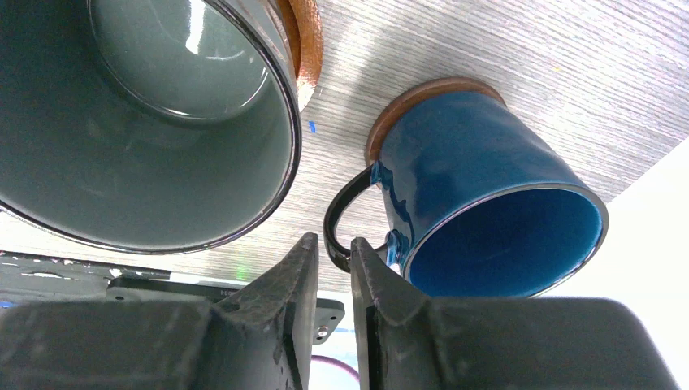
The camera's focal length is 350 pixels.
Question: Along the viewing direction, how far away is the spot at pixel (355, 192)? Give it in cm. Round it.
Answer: 19 centimeters

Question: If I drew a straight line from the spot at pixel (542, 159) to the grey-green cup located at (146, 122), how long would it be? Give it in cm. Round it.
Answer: 17 centimeters

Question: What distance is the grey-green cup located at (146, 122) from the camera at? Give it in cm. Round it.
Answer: 16 centimeters

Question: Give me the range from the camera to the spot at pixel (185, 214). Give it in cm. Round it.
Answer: 13 centimeters

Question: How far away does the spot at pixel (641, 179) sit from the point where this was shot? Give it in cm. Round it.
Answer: 27 centimeters

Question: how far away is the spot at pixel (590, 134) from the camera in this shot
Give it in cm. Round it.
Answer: 23 centimeters

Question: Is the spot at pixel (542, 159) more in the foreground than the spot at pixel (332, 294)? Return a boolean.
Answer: True

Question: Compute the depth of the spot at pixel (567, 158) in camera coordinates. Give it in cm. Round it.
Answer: 24 centimeters

